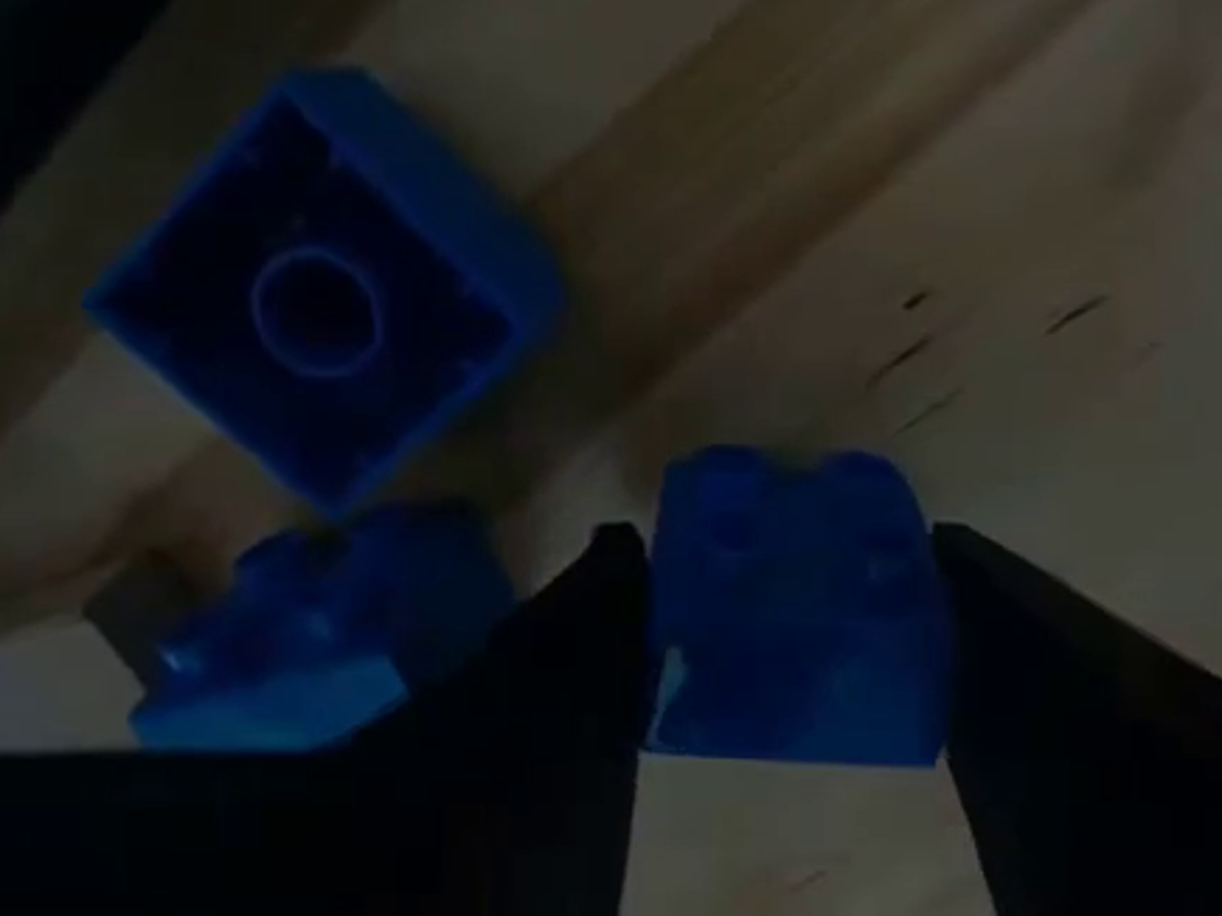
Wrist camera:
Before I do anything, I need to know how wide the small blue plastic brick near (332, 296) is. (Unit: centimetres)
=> approx. 3.1 centimetres
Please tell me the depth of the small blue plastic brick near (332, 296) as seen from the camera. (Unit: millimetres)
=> approx. 92 millimetres
